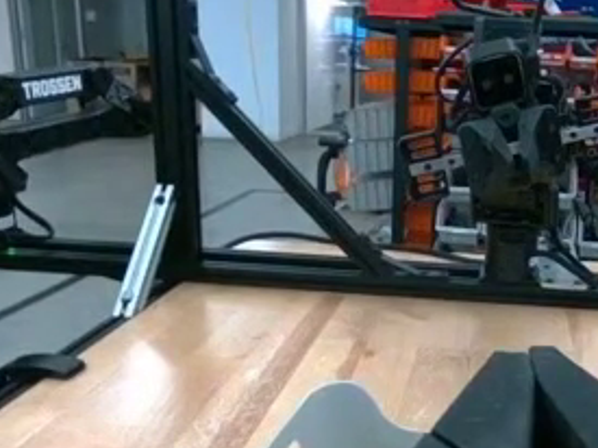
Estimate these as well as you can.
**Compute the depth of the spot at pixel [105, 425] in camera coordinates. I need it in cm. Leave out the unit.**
50.8

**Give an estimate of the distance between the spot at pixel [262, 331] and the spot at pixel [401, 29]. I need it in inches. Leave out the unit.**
78.1

